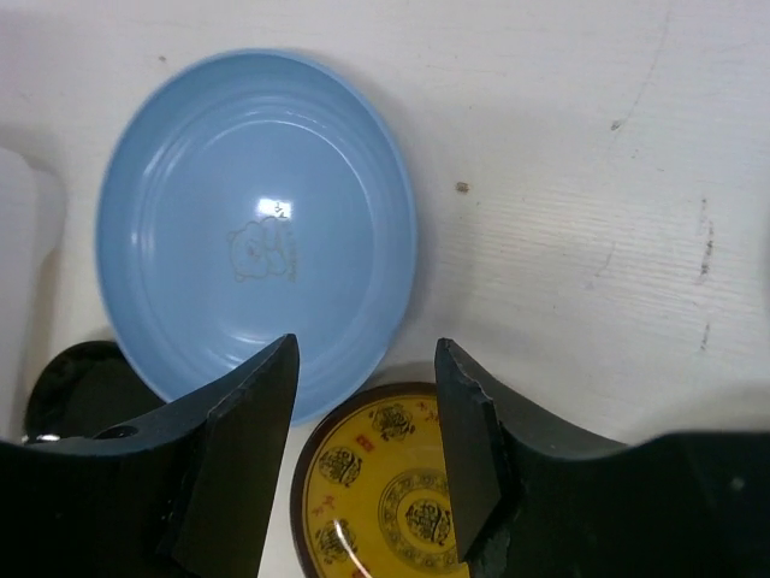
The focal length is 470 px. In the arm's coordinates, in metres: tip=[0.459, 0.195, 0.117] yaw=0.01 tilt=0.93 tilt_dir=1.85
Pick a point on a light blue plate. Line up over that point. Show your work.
Light blue plate: pixel (255, 219)
Spot straight below the gripper: (437, 329)
Error right in the image: about -0.106 m
Error up in the image: about 0.060 m
Image right, in the arm's axes = (cos(yaw), sin(yaw)) = (cos(0.01), sin(0.01)) = (1.000, 0.010)
Image up, in the arm's axes = (-sin(yaw), cos(yaw)) = (-0.010, 1.000)
Move = error right * image right + error up * image up = -0.106 * (1.000, 0.010) + 0.060 * (-0.010, 1.000) = (-0.107, 0.059) m
Goal = tip + move = (0.459, 0.195) + (-0.107, 0.059) = (0.352, 0.254) m
Distance to move = sqrt((-0.107)^2 + 0.059^2) = 0.122 m
Lined up before moving (within 0.02 m)? 0.122 >= 0.02, so no
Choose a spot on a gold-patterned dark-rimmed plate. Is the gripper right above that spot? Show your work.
Gold-patterned dark-rimmed plate: pixel (369, 493)
Spot straight below the gripper: (437, 329)
Error right in the image: about -0.036 m
Error up in the image: about -0.090 m
Image right, in the arm's axes = (cos(yaw), sin(yaw)) = (cos(0.01), sin(0.01)) = (1.000, 0.010)
Image up, in the arm's axes = (-sin(yaw), cos(yaw)) = (-0.010, 1.000)
Move = error right * image right + error up * image up = -0.036 * (1.000, 0.010) + (-0.090) * (-0.010, 1.000) = (-0.035, -0.090) m
Goal = tip + move = (0.459, 0.195) + (-0.035, -0.090) = (0.424, 0.105) m
Distance to move = sqrt((-0.035)^2 + (-0.090)^2) = 0.097 m
Lined up (within 0.02 m)? 0.097 >= 0.02, so no
